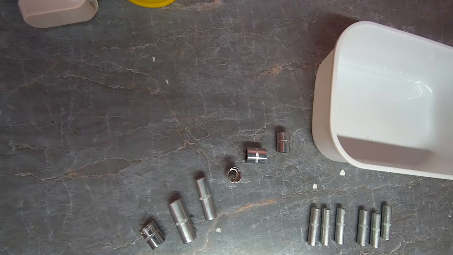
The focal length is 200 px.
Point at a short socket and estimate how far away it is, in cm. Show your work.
Pixel: (151, 233)
Edge pixels: (145, 225), (159, 245)
Apparent size = √((159 − 145)² + (245 − 225)²) = 24 px
Actual size ≈ 2.6 cm
Depth = focal length × actual size ÷ apparent size = 200 × 2.6 ÷ 24 = 21.7 cm
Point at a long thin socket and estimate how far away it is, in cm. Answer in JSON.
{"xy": [364, 214], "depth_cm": 29.6}
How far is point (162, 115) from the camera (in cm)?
24.6
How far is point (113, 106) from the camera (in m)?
0.23
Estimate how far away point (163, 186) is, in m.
0.24
